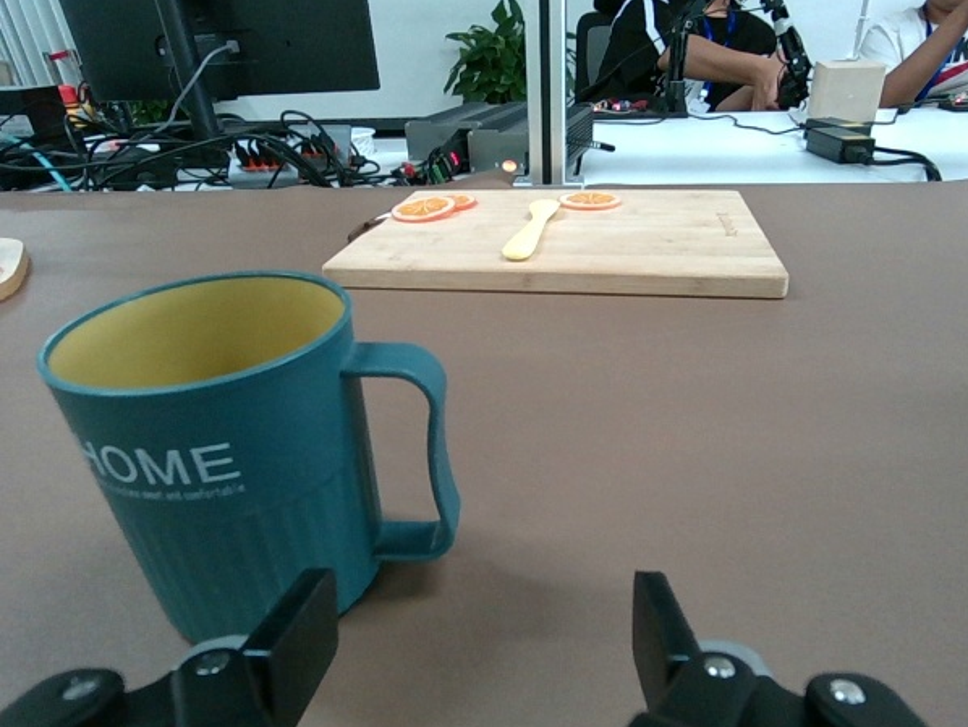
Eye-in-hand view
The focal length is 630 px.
In the left-right direction, how far is the cup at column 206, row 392 from the fingers in centimetres?
=> Left 6.5 cm
Gripper frame: the cup's up/down offset from the tool axis in centimetres?
=> Up 6.0 cm
Need depth of the cup from the camera. Give it in centimetres.
=> Roughly 14.8 cm
